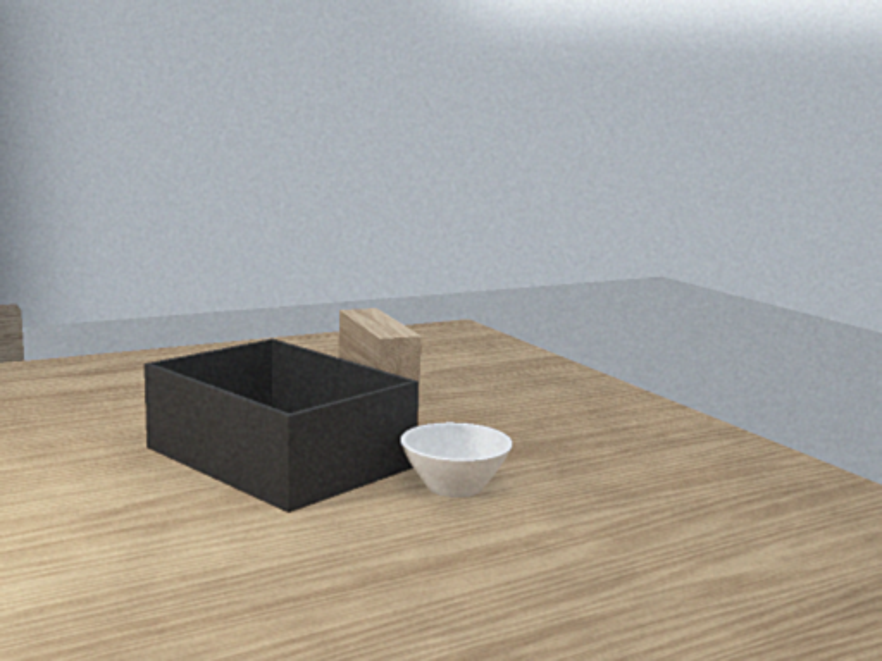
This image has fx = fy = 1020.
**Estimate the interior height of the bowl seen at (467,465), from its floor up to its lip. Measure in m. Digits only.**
0.037

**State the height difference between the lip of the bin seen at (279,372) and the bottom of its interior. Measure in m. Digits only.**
0.074

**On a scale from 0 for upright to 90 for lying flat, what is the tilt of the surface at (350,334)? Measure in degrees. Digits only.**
0

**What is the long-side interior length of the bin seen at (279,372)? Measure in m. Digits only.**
0.188

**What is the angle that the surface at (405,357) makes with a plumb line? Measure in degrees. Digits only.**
0

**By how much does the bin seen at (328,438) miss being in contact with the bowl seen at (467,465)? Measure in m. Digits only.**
0.006

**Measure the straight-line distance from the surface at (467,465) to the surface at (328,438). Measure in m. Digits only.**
0.112

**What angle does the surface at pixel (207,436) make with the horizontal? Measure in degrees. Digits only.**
90

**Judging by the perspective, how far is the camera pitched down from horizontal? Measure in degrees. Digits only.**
13

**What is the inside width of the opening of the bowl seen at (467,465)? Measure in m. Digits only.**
0.085

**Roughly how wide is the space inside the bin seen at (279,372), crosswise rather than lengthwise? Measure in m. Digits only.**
0.134

